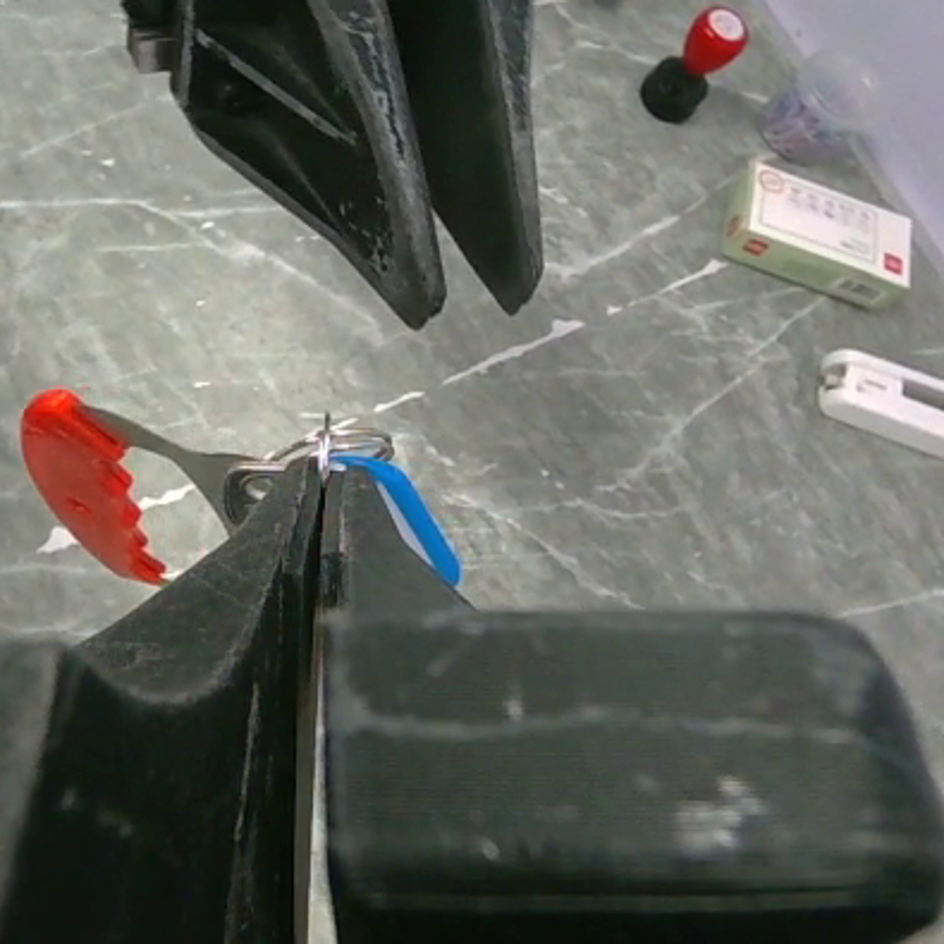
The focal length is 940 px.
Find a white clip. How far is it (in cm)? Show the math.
Position in the image: (878, 395)
Edges: (891, 441), (916, 371)
Size in pixels = sqrt((916 - 891)^2 + (441 - 371)^2) = 74 px
Actual size ≈ 4.5 cm
Depth = focal length * actual size / size in pixels = 940 * 4.5 / 74 = 57.2 cm
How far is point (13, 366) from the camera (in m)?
0.476
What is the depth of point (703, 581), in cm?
51.6
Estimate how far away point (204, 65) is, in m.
0.210
